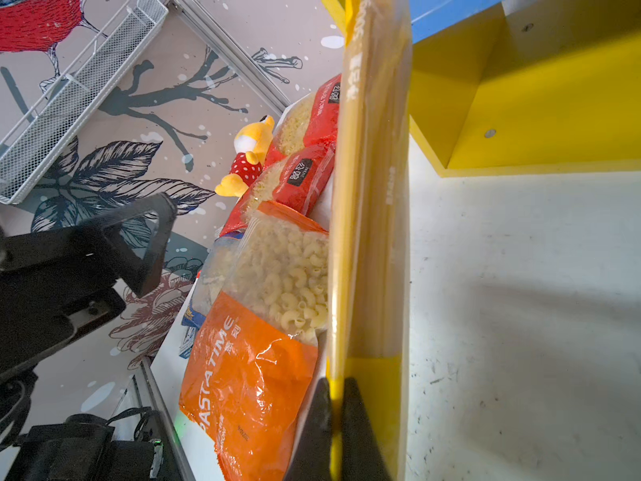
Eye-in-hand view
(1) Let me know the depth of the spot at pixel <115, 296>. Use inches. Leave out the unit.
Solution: 8.6
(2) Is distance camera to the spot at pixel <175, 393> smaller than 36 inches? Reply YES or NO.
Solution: YES
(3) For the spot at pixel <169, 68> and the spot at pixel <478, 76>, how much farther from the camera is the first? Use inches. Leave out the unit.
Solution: 15.7
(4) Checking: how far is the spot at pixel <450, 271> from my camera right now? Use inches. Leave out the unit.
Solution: 8.8
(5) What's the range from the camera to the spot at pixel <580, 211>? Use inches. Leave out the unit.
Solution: 6.9
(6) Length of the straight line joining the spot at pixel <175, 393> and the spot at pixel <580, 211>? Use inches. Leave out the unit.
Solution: 22.8
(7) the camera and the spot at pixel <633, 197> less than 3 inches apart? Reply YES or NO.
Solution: NO
